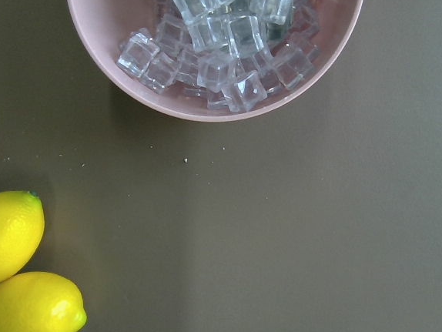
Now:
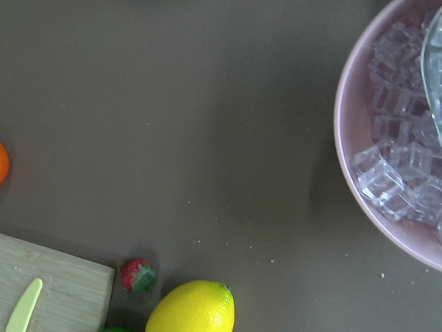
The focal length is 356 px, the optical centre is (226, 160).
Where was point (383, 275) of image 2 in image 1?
[186, 160]
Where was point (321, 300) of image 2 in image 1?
[135, 194]
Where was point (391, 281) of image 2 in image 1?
[194, 162]
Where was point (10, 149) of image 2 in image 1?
out of view
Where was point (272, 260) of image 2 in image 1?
[83, 164]
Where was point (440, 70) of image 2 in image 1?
out of view
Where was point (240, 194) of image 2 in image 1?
[43, 104]
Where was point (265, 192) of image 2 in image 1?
[66, 99]
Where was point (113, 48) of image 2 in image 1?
out of view
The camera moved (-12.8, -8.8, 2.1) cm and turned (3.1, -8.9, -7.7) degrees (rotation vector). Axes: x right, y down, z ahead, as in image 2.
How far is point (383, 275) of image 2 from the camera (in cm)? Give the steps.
In image 1: (186, 160)
Lens distortion: small
Without the rotation = (186, 160) rotated by (-3.1, 8.9, 7.7) degrees = (240, 178)
Disparity in x = 240 - 383 = -143 px
Pixels from centre = 240 - 226 = 14 px
Depth = (focal length · move right - pixels from centre · move ahead) / disparity = (356 · (-12.8) - 14 · 2.1) / (-143) = (-4556.8 - 29.4) / (-143) = -4586.2 / (-143) = 32.1 cm
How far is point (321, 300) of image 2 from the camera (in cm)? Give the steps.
In image 1: (135, 194)
Lens distortion: small
Without the rotation = (135, 194) rotated by (-3.1, 8.9, 7.7) degrees = (187, 204)
Disparity in x = 187 - 321 = -134 px
Pixels from centre = 187 - 226 = -39 px
Depth = (focal length · move right - pixels from centre · move ahead) / disparity = (356 · (-12.8) - (-39) · 2.1) / (-134) = (-4556.8 - (-81.9)) / (-134) = -4474.9 / (-134) = 33.4 cm
